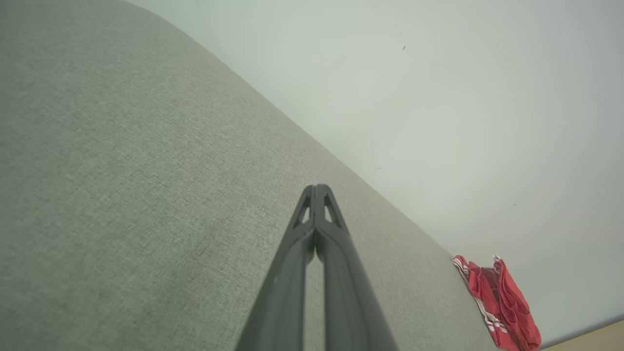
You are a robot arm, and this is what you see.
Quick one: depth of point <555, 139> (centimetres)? 59.3 cm
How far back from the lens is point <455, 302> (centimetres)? 39.8 cm
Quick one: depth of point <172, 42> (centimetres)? 34.1 cm
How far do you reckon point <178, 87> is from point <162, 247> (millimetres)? 199 mm
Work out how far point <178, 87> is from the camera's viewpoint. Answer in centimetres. 26.7 cm
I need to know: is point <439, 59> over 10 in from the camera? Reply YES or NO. YES
